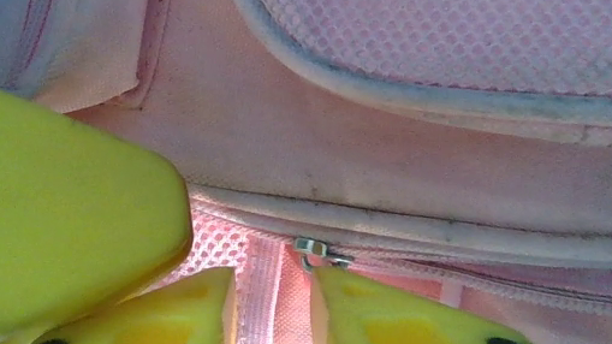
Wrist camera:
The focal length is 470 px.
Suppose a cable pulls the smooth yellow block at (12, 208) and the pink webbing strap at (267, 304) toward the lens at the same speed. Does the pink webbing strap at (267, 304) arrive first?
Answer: No
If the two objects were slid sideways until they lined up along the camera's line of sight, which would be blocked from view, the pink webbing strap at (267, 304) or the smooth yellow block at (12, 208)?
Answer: The pink webbing strap
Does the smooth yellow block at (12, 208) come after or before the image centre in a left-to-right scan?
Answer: Before
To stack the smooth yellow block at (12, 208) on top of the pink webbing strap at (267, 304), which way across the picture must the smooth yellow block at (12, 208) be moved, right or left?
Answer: Right
